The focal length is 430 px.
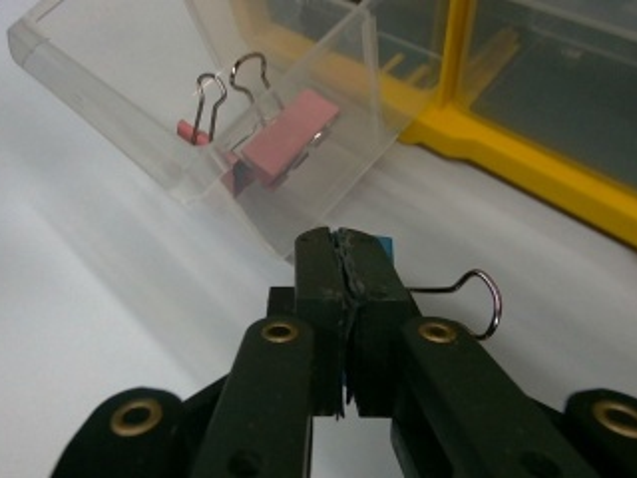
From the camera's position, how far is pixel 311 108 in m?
0.135

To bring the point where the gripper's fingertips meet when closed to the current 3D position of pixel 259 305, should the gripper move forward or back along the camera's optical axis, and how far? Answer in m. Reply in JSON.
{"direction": "forward", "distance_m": 0.083}

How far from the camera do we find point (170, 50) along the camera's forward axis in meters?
0.210

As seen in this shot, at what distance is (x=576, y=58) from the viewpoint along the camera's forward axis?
0.149 m

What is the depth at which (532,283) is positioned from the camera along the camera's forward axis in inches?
7.24

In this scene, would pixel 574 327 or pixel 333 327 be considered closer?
pixel 333 327

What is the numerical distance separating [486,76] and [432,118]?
31 mm

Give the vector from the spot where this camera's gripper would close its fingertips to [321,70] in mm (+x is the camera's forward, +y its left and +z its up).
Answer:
(15, 3, 56)

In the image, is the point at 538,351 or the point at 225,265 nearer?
the point at 538,351

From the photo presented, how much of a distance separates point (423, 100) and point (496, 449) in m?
0.171

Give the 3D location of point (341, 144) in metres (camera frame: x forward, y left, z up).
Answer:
(0.164, -0.008, 0.036)

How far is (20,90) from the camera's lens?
30.3 centimetres

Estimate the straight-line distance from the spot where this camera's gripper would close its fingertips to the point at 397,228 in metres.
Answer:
0.099

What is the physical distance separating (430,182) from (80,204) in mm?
193

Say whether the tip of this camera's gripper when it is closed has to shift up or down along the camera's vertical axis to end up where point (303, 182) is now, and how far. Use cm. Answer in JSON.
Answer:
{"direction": "up", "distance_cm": 2.7}

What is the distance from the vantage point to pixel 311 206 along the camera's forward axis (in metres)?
0.175

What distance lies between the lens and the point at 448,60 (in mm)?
182

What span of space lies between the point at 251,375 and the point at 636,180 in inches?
6.71

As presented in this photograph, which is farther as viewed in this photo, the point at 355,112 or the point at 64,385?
the point at 64,385

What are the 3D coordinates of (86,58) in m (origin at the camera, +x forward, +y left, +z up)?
(0.182, 0.101, 0.078)

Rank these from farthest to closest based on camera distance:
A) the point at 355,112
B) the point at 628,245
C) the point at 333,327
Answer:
the point at 628,245, the point at 355,112, the point at 333,327

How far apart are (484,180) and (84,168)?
0.226 metres

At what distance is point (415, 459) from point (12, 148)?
0.313 metres

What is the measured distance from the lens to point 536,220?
0.198 metres

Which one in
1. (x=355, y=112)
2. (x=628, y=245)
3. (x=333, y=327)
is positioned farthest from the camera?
(x=628, y=245)

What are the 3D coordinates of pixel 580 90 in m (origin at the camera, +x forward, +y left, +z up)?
(0.156, -0.092, 0.052)

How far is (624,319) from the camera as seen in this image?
0.565 ft
